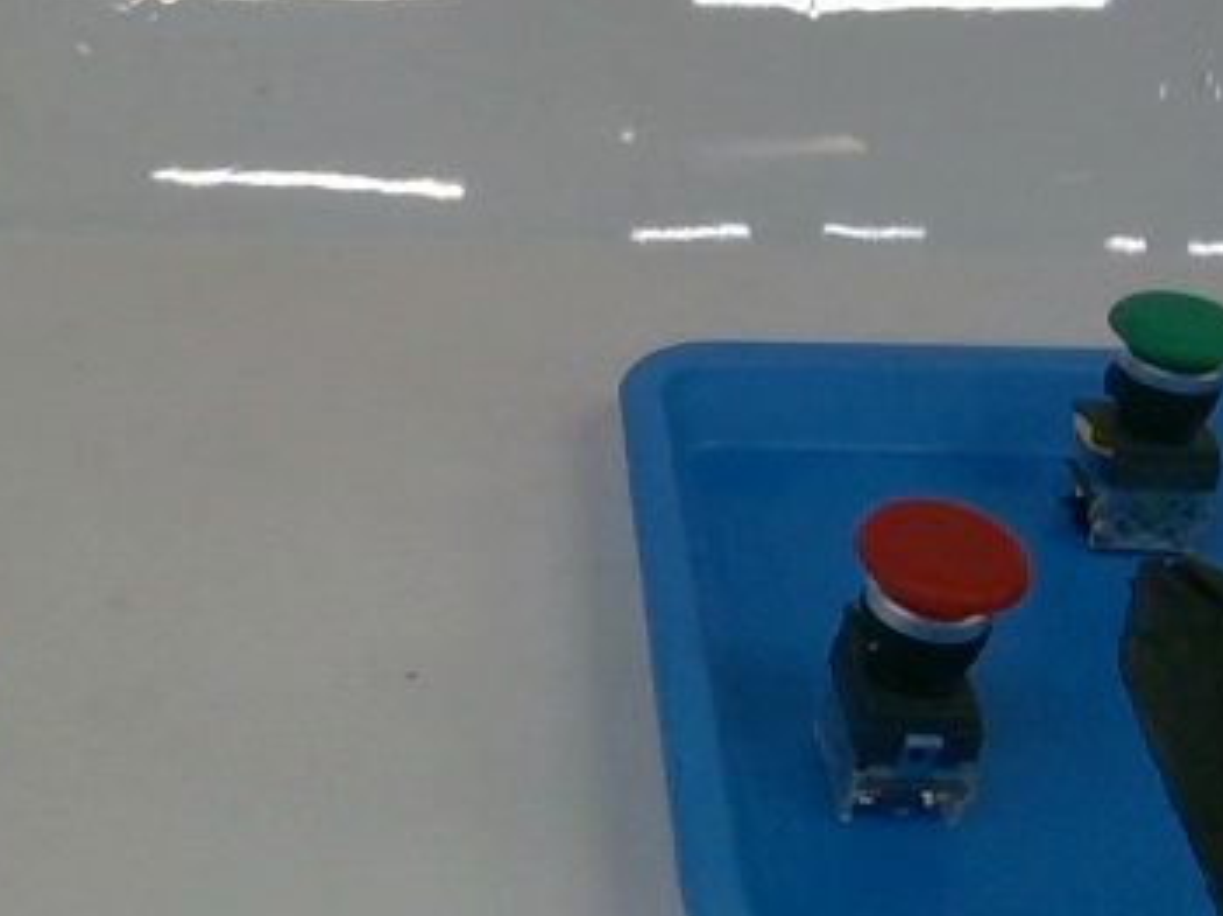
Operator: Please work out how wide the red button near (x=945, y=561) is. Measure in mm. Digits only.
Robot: 39
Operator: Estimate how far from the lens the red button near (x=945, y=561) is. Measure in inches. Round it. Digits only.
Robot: 13
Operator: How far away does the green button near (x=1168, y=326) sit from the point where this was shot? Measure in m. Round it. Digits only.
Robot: 0.41
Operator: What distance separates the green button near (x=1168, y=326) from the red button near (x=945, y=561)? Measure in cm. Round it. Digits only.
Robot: 15
